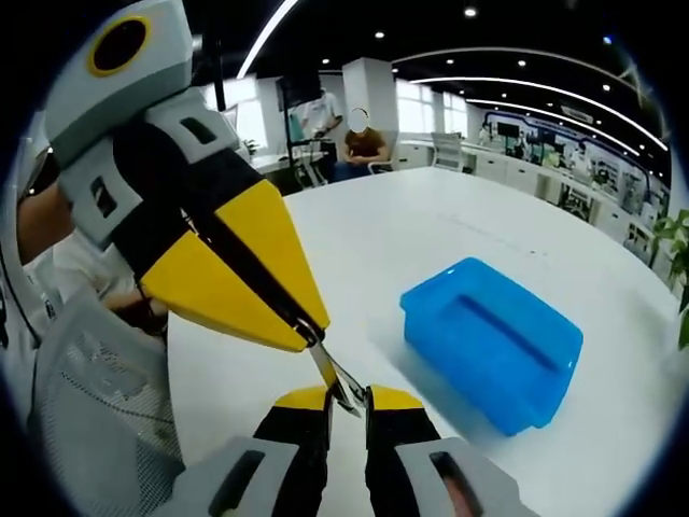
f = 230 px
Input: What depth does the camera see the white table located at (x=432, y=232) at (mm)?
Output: 413 mm
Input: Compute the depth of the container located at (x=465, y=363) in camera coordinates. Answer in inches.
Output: 5.9 in
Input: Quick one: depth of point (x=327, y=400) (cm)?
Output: 8.2 cm
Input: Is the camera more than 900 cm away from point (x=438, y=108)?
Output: No
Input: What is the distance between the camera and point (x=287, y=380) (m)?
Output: 0.195 m
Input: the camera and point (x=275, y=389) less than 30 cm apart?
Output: Yes
